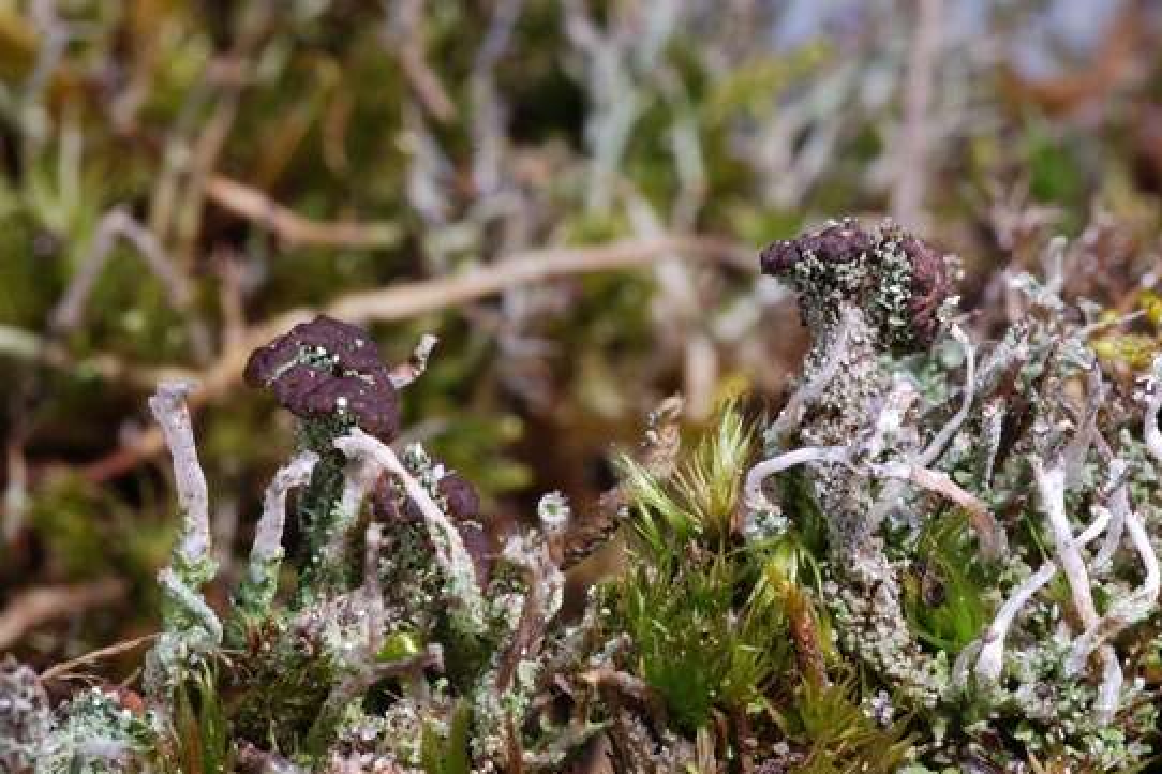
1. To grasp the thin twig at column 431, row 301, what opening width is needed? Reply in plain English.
Side to side, the width of the thin twig at column 431, row 301 is about 0.1 cm.
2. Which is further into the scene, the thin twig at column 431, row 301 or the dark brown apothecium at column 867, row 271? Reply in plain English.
Of the thin twig at column 431, row 301 and the dark brown apothecium at column 867, row 271, the one farther from the camera is the thin twig.
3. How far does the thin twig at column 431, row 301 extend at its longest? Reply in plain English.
At full length, the thin twig at column 431, row 301 measures close to 2.8 cm.
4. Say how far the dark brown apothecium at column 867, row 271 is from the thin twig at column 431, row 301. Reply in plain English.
The distance separating the dark brown apothecium at column 867, row 271 and the thin twig at column 431, row 301 is roughly 3.8 cm.
